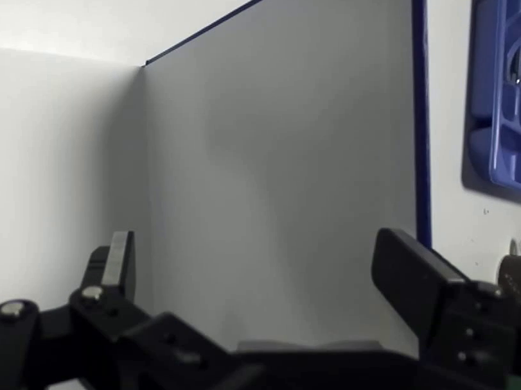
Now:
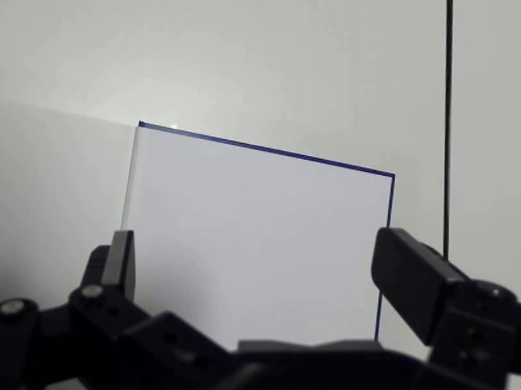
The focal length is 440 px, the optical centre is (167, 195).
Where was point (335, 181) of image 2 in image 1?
hidden
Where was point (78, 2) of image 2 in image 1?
out of view
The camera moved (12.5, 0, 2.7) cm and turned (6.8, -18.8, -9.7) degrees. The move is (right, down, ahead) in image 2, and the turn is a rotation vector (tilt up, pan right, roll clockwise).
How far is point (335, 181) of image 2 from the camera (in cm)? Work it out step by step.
Same point in image 1: hidden, so can't triangulate
Depth by eye: about 36.6 cm
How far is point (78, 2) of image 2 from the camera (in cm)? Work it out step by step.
Same point in image 1: out of view, so can't triangulate
Depth by eye: about 31.8 cm
